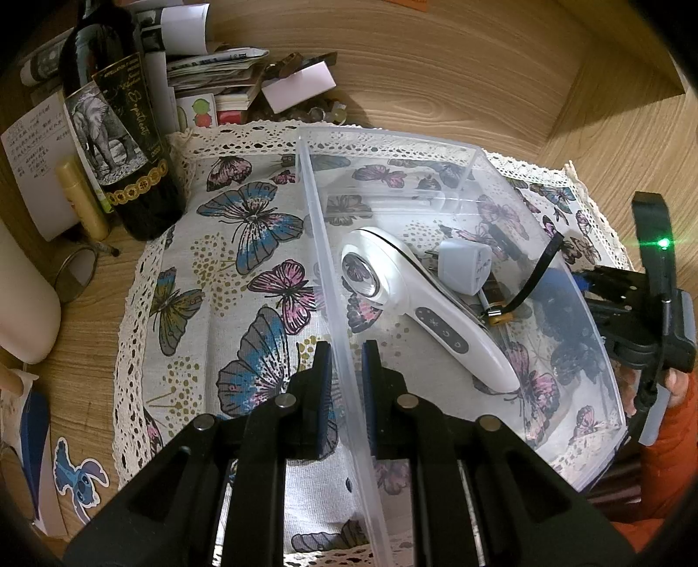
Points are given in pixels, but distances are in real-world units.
Input: How far off is the spot at pixel column 333, row 307 from the spot at pixel column 289, row 237? Roughly is fine. Don't use digits.
Output: Twelve centimetres
Input: how far is the spot at pixel column 192, row 126 from the spot at pixel column 171, row 435 in real life
Roughly is fine. Don't use digits.
Output: Twenty-five centimetres
Input: Give the 3D distance separating the spot at pixel column 175, row 114 and the spot at pixel column 301, row 127. Roughly is fine. Don't use digits.
Output: Thirteen centimetres
Input: Check which of the spot at pixel column 175, row 114 and the spot at pixel column 255, row 93 is farther from the camera.
Output: The spot at pixel column 255, row 93
Input: How far does the spot at pixel column 301, row 127 lie from the point of view of this shot? Roughly is fine. Don't use digits.
Output: Sixteen centimetres
